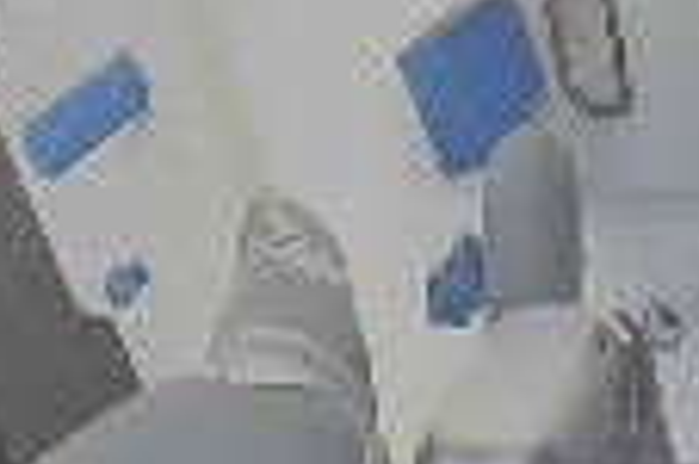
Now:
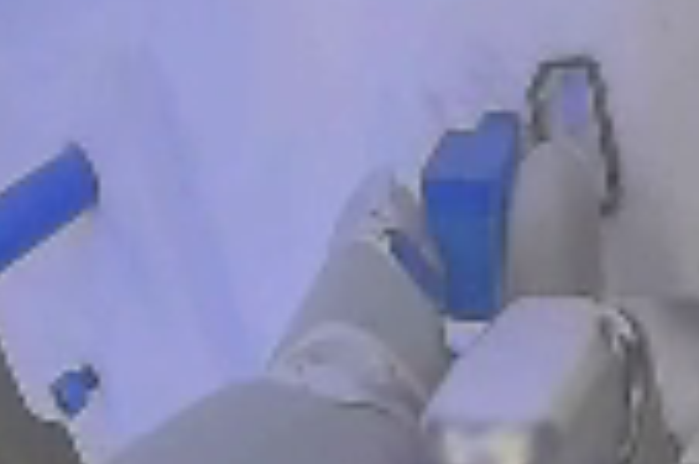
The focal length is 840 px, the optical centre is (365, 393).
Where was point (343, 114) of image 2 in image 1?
[378, 22]
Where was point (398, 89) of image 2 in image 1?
[429, 0]
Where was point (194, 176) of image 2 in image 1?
[239, 80]
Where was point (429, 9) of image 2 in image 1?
out of view
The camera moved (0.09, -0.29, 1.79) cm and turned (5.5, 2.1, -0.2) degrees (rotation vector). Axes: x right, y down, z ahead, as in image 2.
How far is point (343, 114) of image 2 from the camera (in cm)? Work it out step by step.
Same point in image 1: (378, 22)
Lens distortion: too large to triangulate
Depth ≈ 16.9 cm
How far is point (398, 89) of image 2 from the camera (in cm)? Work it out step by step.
Same point in image 1: (429, 0)
Lens distortion: too large to triangulate
Depth ≈ 15.7 cm
